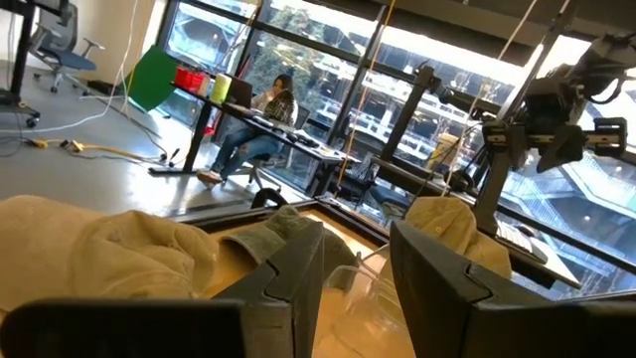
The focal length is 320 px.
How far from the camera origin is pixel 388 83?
11.570ft

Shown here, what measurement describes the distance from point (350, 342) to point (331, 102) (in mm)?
3526

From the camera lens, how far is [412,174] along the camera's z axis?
48.90 inches

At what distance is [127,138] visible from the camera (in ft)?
10.754

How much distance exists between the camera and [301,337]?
7.8 centimetres

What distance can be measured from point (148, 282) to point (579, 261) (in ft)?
13.473

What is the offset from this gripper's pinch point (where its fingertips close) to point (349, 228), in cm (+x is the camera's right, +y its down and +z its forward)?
(6.2, 9.8, 71.1)

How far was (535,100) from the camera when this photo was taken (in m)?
0.478

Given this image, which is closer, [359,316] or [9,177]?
[359,316]

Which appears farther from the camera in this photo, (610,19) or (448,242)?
(610,19)

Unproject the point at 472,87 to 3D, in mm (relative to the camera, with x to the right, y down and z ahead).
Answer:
(1536, -966, 3243)

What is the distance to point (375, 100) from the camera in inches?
141.46

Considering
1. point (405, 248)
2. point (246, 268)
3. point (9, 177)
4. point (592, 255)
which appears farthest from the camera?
point (592, 255)

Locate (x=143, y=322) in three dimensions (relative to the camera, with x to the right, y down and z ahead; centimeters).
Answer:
(-1.9, 1.5, 3.4)

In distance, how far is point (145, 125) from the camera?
12.752 ft

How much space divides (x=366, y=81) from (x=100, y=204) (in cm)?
277.9

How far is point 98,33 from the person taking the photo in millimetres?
3967

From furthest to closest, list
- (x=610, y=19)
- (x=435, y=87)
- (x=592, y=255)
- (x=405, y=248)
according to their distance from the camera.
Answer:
(x=592, y=255)
(x=610, y=19)
(x=435, y=87)
(x=405, y=248)

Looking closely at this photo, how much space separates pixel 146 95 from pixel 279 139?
2.140 metres

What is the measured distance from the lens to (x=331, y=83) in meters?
3.726

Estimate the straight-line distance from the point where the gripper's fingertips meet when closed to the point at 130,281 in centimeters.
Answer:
24.0

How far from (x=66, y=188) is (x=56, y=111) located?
160.2 centimetres

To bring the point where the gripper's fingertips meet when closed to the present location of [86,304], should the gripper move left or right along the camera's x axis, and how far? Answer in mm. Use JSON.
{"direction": "left", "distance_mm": 35}

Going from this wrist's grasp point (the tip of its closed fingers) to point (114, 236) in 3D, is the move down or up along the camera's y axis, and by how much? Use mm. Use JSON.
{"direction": "down", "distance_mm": 34}

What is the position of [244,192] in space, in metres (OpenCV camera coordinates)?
(-0.784, 0.104, 3.318)

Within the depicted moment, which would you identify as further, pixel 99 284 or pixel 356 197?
pixel 356 197

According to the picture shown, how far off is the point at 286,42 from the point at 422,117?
1913 mm
